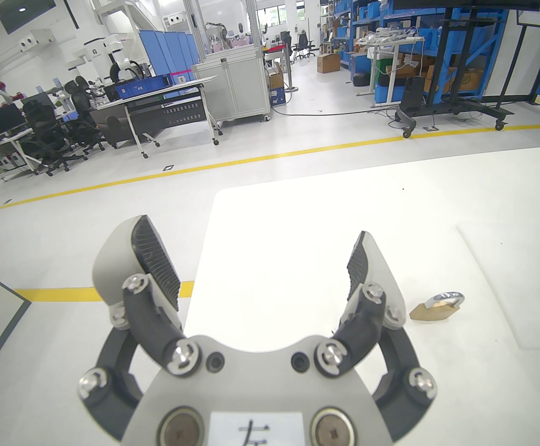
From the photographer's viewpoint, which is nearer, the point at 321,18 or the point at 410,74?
the point at 410,74

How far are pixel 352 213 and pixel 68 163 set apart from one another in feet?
14.689

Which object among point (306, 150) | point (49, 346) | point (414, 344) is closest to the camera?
point (414, 344)

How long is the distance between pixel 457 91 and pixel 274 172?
6.687 feet

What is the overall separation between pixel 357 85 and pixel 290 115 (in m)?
1.591

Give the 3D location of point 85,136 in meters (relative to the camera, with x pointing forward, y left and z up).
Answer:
(3.288, 3.049, 1.496)

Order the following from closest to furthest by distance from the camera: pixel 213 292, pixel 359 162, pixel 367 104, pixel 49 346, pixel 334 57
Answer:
pixel 213 292
pixel 49 346
pixel 359 162
pixel 367 104
pixel 334 57

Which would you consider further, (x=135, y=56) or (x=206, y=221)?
(x=135, y=56)

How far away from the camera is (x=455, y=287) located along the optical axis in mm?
261

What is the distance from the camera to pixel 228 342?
0.265 meters

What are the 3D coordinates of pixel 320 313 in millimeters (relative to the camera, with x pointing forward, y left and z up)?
(272, -79, -122)

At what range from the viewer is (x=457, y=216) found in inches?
13.29

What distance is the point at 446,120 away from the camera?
6.661ft

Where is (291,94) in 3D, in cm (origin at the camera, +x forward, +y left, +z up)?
(354.0, -50.1, 228.9)

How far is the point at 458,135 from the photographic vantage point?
178.3 cm

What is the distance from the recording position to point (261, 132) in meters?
2.559

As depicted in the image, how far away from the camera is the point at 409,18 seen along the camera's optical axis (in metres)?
2.641

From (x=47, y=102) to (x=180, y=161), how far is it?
9.192 ft

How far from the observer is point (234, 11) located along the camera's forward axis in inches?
89.36

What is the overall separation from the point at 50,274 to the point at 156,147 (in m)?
2.098

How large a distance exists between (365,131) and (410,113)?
1.476ft

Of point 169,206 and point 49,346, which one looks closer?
point 49,346

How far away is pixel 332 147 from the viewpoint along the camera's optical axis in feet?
6.571
